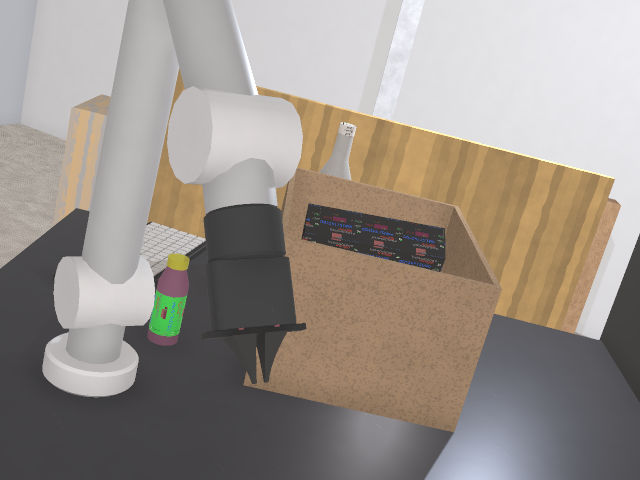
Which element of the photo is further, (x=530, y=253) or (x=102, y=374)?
(x=530, y=253)

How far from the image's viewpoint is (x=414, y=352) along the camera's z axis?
116.6 centimetres

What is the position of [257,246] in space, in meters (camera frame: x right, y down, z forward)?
(-0.055, 0.006, 0.765)

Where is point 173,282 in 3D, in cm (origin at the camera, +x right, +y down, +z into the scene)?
(-20.4, 5.9, 120.8)

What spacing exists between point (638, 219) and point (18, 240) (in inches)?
96.78

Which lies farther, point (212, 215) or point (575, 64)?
point (575, 64)

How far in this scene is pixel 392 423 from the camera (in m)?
1.184

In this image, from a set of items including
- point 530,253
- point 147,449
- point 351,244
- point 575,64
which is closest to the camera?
point 147,449

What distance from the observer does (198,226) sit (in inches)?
79.38

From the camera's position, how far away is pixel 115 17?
14.406 ft

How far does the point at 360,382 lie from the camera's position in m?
1.181

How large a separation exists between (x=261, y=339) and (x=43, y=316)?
56.1cm

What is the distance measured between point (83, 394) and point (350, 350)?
350mm

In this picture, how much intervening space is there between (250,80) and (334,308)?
0.413 meters

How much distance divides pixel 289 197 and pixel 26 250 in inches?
18.38

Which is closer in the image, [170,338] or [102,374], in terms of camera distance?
[102,374]

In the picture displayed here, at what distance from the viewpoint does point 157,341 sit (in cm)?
123.3

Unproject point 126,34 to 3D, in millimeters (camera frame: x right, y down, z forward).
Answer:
(-212, -225, 949)

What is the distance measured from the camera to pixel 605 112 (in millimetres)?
3540

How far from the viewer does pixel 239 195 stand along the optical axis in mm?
773

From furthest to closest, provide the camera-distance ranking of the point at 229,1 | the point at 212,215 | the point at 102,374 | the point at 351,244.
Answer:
the point at 351,244
the point at 102,374
the point at 229,1
the point at 212,215

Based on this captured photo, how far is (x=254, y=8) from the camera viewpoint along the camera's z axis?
4.075m

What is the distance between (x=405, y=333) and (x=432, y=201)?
1.331ft
